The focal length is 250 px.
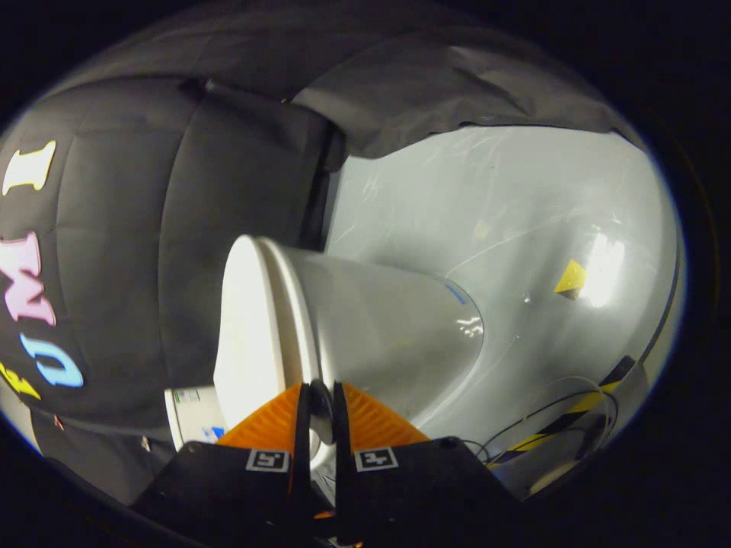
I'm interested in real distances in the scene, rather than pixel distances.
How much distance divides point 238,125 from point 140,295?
703 mm

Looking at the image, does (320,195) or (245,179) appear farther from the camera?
(320,195)

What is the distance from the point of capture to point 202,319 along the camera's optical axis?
74.0cm

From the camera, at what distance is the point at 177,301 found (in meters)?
0.640

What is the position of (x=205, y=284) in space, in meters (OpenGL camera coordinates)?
(-0.536, -0.039, -0.704)

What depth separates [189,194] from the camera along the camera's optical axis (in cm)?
54.1

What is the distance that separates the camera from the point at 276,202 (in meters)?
0.786

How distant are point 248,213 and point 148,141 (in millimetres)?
455

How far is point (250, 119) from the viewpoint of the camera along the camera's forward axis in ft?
1.866

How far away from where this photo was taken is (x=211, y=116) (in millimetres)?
459

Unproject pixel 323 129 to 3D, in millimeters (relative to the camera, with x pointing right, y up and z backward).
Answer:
(-138, 659, -800)

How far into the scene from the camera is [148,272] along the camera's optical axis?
1.729ft

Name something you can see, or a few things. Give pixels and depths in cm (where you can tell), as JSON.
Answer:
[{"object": "white cistern", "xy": [196, 415]}, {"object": "yellow marker", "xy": [570, 278]}, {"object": "grey floor", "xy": [500, 221], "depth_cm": 37.3}, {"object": "toilet lid", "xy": [245, 336]}]

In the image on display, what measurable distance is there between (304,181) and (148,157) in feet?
1.866

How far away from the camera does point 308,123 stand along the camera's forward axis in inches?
29.02

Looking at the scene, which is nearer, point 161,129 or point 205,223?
point 161,129

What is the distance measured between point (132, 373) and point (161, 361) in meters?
0.163
